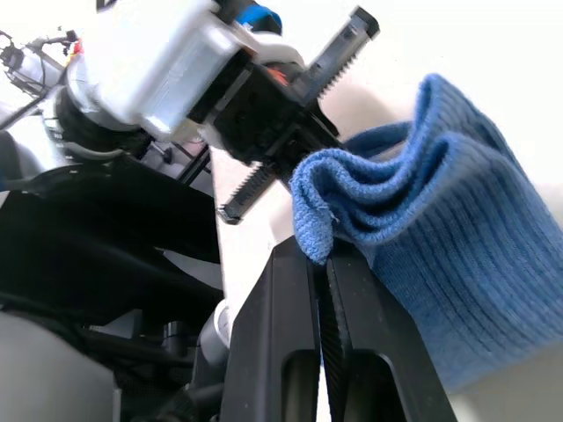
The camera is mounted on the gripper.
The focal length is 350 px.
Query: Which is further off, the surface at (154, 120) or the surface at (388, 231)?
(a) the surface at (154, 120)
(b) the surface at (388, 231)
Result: (a) the surface at (154, 120)
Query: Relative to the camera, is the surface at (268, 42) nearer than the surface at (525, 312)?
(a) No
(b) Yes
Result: (a) No
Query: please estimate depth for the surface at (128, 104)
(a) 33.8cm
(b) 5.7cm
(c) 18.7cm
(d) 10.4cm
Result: (d) 10.4cm
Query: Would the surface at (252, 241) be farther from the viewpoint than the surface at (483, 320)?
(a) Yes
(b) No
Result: (a) Yes
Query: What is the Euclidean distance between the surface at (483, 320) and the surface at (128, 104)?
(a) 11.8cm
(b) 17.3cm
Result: (a) 11.8cm
